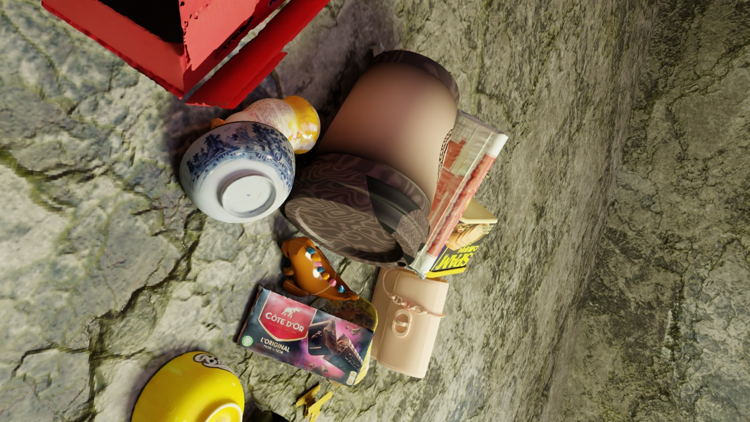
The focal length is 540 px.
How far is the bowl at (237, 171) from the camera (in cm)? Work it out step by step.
Edge pixels: (179, 171), (295, 171)
Real span: about 11.2 cm
Span in pixels = 295 - 179 = 116 px
Depth = focal length * real span / span in pixels = 540 * 11.2 / 116 = 52.1 cm
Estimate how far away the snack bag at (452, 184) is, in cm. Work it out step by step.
Edge pixels: (488, 125), (408, 266)
Real span: about 22.2 cm
Span in pixels = sqrt((488 - 408)^2 + (266 - 125)^2) = 162 px
Depth = focal length * real span / span in pixels = 540 * 22.2 / 162 = 74.0 cm
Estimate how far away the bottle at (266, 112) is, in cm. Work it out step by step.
Edge pixels: (215, 119), (312, 148)
Real span: about 10.5 cm
Span in pixels = sqrt((312 - 215)^2 + (148 - 119)^2) = 101 px
Depth = focal length * real span / span in pixels = 540 * 10.5 / 101 = 56.1 cm
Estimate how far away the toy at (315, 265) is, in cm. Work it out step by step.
Edge pixels: (290, 239), (342, 300)
Real span: about 9.8 cm
Span in pixels = sqrt((342 - 290)^2 + (300 - 239)^2) = 80 px
Depth = focal length * real span / span in pixels = 540 * 9.8 / 80 = 66.2 cm
